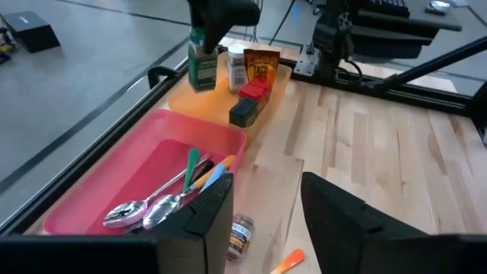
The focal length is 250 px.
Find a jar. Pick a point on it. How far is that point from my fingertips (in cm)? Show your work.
Where the fingertips would meet: at (268, 182), depth ≈ 11.0 cm
Jar: at (237, 73), depth ≈ 57.8 cm
Forward = object depth - fingertip depth = 57.8 - 11.0 = 46.8 cm
Right of the fingertips ≈ -2.8 cm
Down from the fingertips ≈ -17.3 cm
Total distance = √(forward² + right² + down²) = √(46.8² + (-2.8)² + (-17.3)²) = 50.0 cm
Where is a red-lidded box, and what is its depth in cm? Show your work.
Pixel: (256, 90)
Opposite edges: (247, 84), (267, 101)
Span in pixels = √((267 - 247)² + (101 - 84)²) = 26 px
Physical span ≈ 5.4 cm
Depth = focal length × physical span / span in pixels = 250 × 5.4 / 26 = 51.9 cm
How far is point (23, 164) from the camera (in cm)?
157.7
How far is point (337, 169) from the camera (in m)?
0.461
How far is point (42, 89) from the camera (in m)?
2.151
